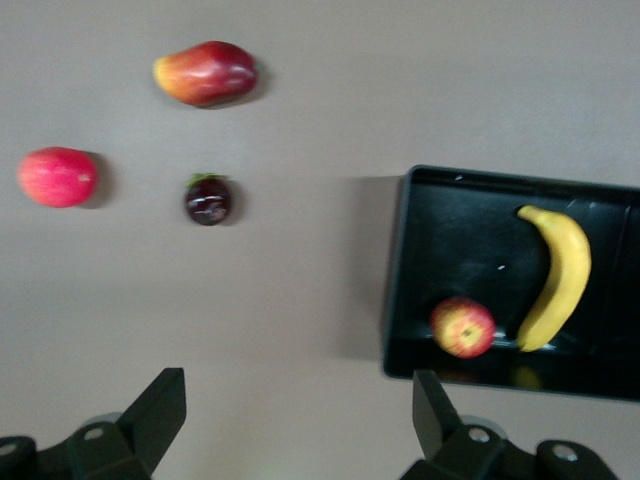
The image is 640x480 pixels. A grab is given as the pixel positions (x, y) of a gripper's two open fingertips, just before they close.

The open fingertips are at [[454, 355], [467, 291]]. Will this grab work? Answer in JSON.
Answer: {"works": false, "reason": "blocked"}

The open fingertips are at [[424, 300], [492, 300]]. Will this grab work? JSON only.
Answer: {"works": false, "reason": "slips"}

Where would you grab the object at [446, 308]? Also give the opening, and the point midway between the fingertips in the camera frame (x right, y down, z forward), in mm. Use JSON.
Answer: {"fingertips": [[427, 333], [491, 313]], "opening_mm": 85, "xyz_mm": [174, 102, 496]}

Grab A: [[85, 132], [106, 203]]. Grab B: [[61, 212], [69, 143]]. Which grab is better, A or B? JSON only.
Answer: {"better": "B", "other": "misses"}

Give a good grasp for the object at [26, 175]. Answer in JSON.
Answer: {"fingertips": [[58, 141], [66, 214]]}

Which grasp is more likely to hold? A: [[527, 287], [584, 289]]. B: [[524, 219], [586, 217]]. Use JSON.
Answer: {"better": "A", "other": "slips"}

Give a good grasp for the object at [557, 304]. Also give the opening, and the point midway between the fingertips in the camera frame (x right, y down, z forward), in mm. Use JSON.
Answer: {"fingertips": [[532, 266], [594, 263]], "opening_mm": 79, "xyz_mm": [312, 27, 500]}

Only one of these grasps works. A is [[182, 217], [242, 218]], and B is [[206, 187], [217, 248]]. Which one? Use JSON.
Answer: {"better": "A", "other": "finger_hits_object"}

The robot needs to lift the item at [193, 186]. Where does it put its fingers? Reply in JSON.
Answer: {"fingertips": [[204, 169], [218, 231]]}

